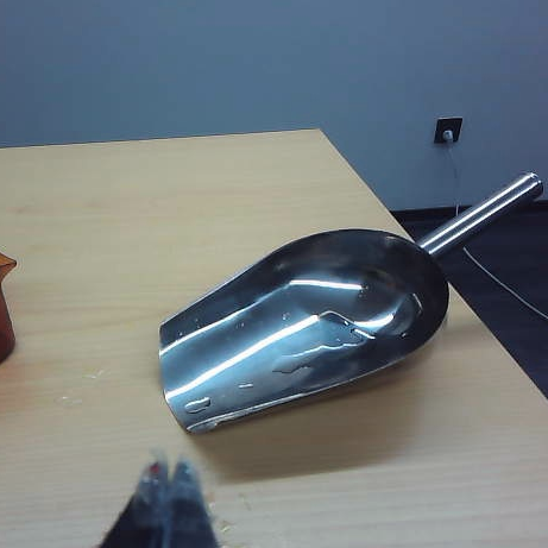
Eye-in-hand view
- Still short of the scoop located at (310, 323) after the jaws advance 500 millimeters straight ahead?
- no
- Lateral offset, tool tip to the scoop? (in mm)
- 58 millimeters right
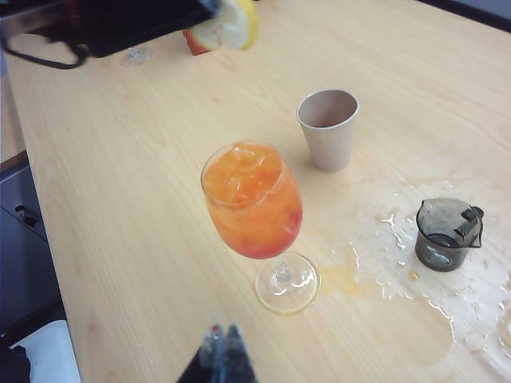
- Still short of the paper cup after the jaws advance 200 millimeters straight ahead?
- yes
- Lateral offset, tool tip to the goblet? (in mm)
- 1 millimeter right
